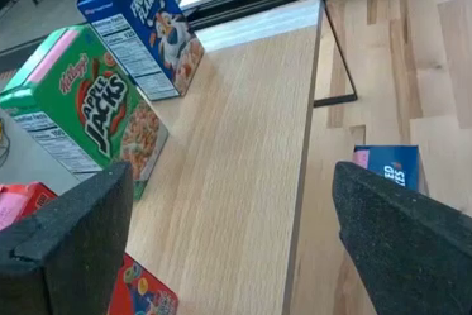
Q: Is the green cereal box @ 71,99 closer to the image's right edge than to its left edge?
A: No
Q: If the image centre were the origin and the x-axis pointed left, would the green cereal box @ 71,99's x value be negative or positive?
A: Positive
